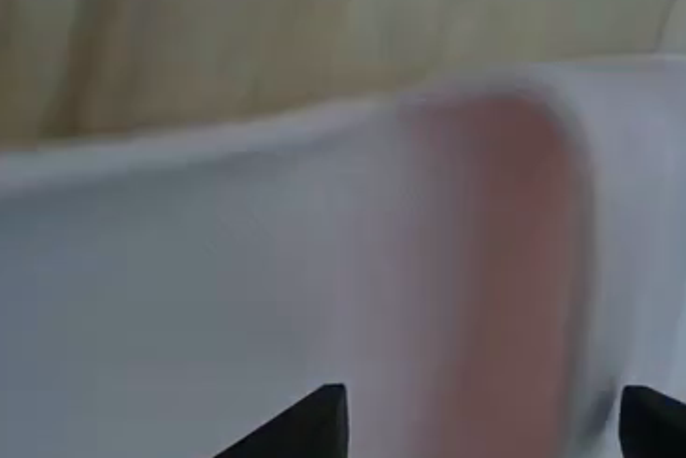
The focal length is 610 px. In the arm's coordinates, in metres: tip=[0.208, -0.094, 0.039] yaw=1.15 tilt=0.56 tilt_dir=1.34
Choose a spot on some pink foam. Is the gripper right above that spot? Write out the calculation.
Pink foam: at (389, 292)
Where the gripper would land: (383, 358)
Error right in the picture ≈ 0.003 m
Error up in the picture ≈ 0.016 m
Picture right, in the arm's axes = (cos(yaw), sin(yaw)) = (cos(1.15), sin(1.15)) = (0.408, 0.913)
Picture up, in the arm's axes = (-sin(yaw), cos(yaw)) = (-0.913, 0.408)
Move = error right × picture right + error up × picture up = 0.003 × (0.408, 0.913) + 0.016 × (-0.913, 0.408) = (-0.013, 0.009) m
Target = tip + move = (0.208, -0.094) + (-0.013, 0.009) = (0.195, -0.085) m
Distance to move = √((-0.013)² + 0.009²) = 0.016 m
Lined up (within 0.02 m)? 0.016 < 0.02, so yes
